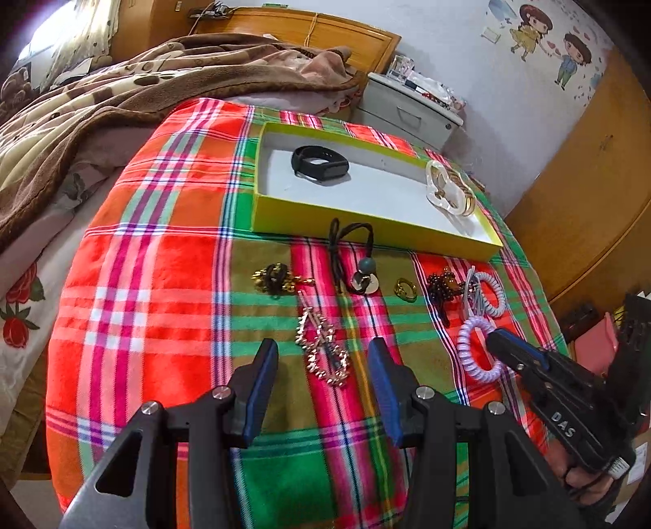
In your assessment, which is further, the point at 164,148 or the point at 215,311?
the point at 164,148

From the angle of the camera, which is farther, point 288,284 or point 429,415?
point 288,284

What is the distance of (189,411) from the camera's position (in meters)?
0.07

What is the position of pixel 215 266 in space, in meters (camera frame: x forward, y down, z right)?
(0.151, -0.008, -0.069)

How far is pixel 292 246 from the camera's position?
17.9cm

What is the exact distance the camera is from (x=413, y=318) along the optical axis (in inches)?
7.05

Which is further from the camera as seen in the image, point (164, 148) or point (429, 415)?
point (164, 148)

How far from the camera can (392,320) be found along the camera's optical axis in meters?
0.17

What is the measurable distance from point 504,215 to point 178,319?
168.0 cm

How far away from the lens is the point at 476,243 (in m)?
0.22

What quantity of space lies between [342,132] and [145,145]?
0.28 meters

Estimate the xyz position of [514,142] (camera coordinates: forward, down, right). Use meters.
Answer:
(0.910, -0.757, 1.062)

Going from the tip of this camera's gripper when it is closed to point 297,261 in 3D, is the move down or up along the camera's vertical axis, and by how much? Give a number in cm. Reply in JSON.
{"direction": "up", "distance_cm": 4.7}

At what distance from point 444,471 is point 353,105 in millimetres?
1080

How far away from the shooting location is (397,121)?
79.2 cm

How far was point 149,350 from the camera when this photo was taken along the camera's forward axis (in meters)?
0.11

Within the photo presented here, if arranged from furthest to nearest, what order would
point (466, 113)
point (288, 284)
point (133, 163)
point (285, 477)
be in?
point (466, 113)
point (133, 163)
point (288, 284)
point (285, 477)

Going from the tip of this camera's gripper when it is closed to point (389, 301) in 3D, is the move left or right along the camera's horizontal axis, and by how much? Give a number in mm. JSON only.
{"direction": "right", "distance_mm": 51}

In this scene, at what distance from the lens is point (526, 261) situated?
0.32 meters

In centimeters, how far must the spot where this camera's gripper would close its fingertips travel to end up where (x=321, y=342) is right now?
1.7

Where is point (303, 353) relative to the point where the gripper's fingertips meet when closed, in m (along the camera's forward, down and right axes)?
(0.010, 0.007, -0.011)

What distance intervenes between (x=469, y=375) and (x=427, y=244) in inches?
4.85

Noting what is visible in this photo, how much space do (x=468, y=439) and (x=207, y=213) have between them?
20.8 centimetres

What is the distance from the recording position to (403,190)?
28.9 cm

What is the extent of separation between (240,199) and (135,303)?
0.12m

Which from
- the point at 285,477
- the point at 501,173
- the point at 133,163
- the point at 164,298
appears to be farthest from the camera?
the point at 501,173

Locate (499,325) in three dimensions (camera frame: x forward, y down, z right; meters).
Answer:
(0.213, 0.048, 0.187)
